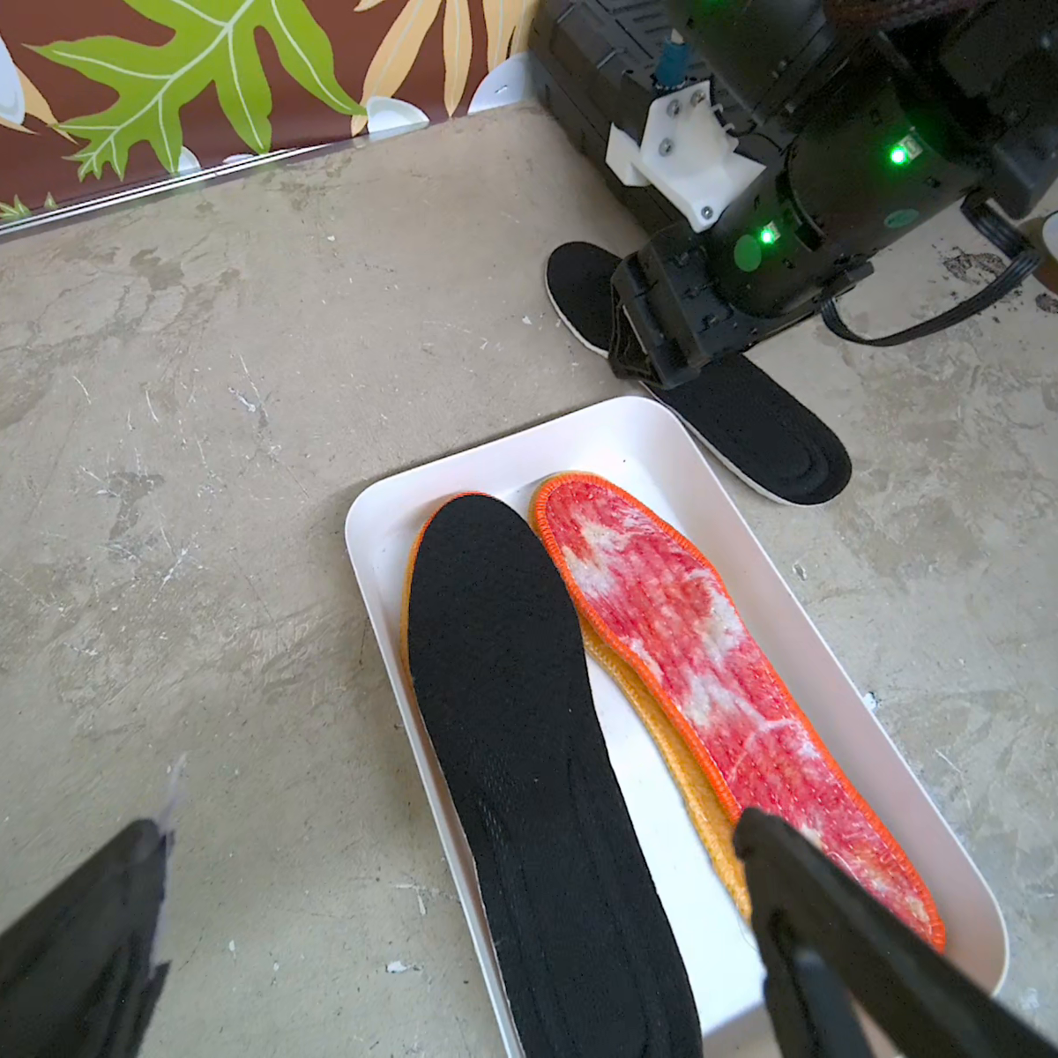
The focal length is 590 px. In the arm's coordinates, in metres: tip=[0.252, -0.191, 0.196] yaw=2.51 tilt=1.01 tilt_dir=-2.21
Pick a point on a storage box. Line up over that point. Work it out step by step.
Storage box: at (621, 438)
Going straight down, the gripper lands at: (460, 881)
Offset right in the image: about 0.094 m
Offset up in the image: about 0.211 m
Image right, in the arm's axes = (cos(yaw), sin(yaw)) = (cos(2.51), sin(2.51)) = (-0.807, 0.590)
Image up, in the arm's axes = (-sin(yaw), cos(yaw)) = (-0.590, -0.807)
Move = offset right * image right + offset up * image up = 0.094 * (-0.807, 0.590) + 0.211 * (-0.590, -0.807) = (-0.200, -0.115) m
New position = tip + move = (0.252, -0.191) + (-0.200, -0.115) = (0.052, -0.306) m
Distance to move = sqrt((-0.200)^2 + (-0.115)^2) = 0.231 m
Lined up already (within 0.02 m)? 0.231 >= 0.02, so no
